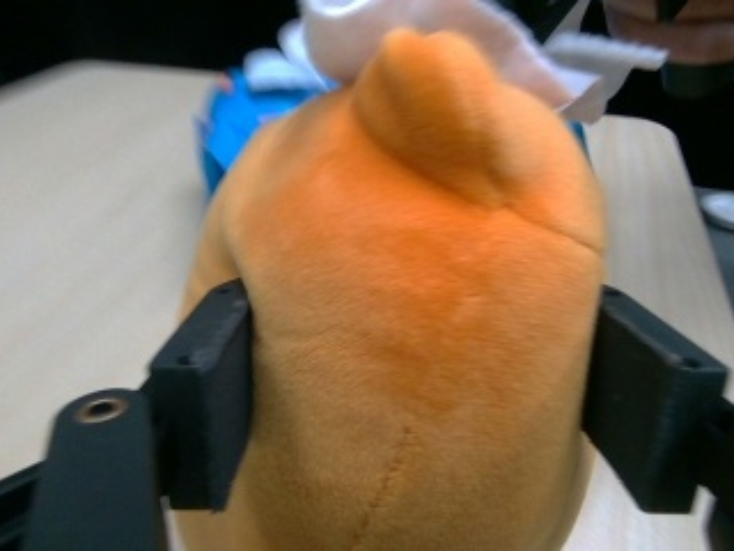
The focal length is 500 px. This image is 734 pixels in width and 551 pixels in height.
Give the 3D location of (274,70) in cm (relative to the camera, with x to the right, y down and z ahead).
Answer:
(-4.8, -10.6, 25.7)

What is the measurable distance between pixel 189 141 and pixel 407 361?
1.220 feet

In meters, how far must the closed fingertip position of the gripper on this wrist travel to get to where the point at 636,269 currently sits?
0.196

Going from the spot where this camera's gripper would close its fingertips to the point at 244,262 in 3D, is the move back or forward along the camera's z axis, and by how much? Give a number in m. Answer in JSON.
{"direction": "back", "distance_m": 0.034}

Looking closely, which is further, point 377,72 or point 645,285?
point 645,285

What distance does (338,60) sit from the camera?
8.1cm

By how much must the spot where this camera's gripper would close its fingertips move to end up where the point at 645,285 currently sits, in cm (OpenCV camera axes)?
(13.0, -0.2, 13.6)

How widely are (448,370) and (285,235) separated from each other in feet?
0.101

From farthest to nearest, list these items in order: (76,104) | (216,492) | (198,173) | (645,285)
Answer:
(76,104), (198,173), (645,285), (216,492)

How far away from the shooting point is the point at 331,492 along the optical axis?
0.227 feet

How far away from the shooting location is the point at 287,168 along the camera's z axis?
0.262 ft

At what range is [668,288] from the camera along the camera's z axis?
24.7 centimetres

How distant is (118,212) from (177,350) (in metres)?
0.285

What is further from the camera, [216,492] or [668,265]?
[668,265]

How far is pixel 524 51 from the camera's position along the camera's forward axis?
0.302ft

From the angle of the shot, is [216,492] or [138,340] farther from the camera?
[138,340]

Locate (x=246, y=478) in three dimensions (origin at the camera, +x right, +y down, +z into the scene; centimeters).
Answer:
(-1.9, 3.2, 7.8)

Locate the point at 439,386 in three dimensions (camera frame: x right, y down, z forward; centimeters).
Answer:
(1.0, 1.5, 6.7)

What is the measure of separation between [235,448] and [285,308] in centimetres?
2.1

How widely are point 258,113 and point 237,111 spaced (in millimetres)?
11

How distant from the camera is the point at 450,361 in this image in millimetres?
67

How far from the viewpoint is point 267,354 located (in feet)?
0.244

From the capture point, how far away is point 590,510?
0.163m

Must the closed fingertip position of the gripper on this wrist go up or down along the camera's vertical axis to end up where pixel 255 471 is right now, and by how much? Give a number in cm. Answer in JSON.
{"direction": "down", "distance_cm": 2.3}

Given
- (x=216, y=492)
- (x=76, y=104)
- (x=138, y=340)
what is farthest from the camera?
(x=76, y=104)

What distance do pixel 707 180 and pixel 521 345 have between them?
158.2cm

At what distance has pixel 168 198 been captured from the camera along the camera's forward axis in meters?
0.323
